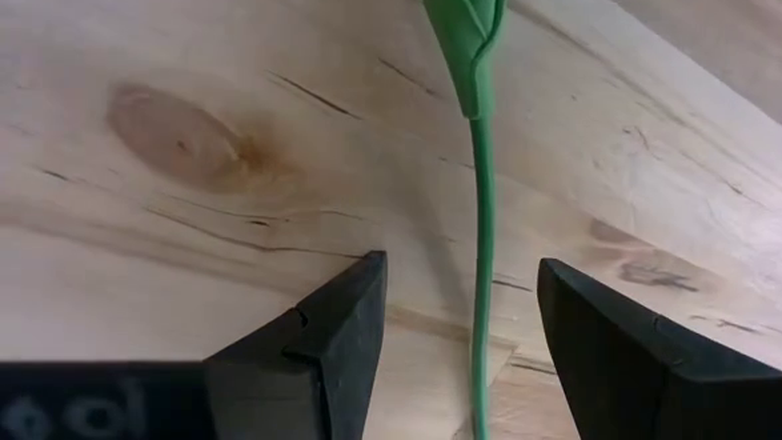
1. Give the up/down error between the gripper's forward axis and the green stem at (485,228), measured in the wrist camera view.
Target offset 1.6cm up.
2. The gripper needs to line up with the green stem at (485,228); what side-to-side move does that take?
Approximately 0.3cm right.
